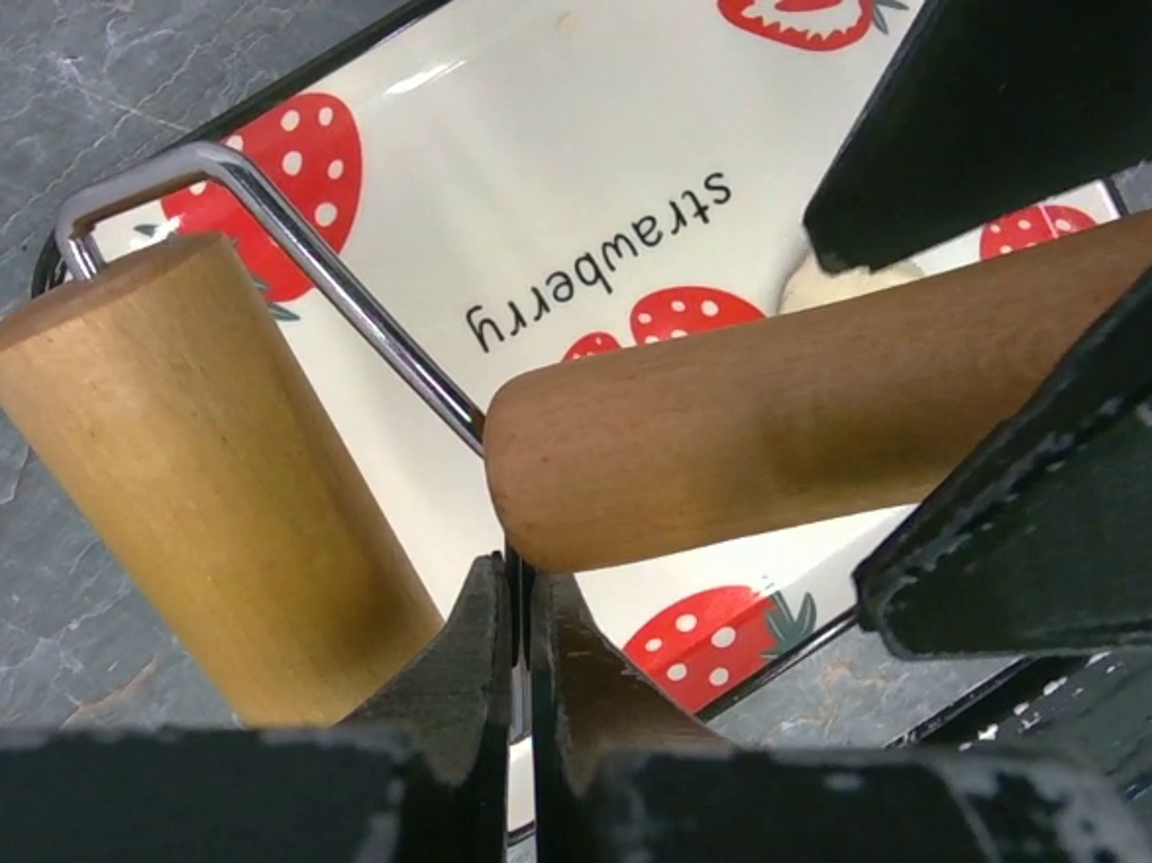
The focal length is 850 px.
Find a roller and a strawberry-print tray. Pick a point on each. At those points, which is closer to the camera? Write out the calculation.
Roller: at (687, 442), depth ≈ 10.0 cm
Strawberry-print tray: at (550, 161), depth ≈ 30.1 cm
Compare the depths: 10.0 < 30.1
Answer: roller
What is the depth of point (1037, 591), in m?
0.075
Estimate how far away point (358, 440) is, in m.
0.302
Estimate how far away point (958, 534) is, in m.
0.073
